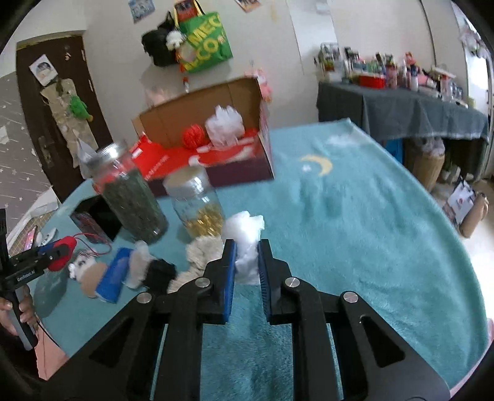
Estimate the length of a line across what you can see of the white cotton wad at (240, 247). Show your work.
Actual span ≈ 5.1 cm
Edge pixels: (238, 283), (244, 211)
Span in pixels = √((244 − 238)² + (283 − 211)²) = 72 px
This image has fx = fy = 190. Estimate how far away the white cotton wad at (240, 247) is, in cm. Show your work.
Depth = focal length × actual span ÷ span in pixels = 190 × 5.1 ÷ 72 = 13.5 cm
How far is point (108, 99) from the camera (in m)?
1.233
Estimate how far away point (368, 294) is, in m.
0.109
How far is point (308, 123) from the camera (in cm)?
128.2
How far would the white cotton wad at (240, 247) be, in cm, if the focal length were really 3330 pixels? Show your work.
Depth = focal length × actual span ÷ span in pixels = 3330 × 5.1 ÷ 72 = 235.9 cm
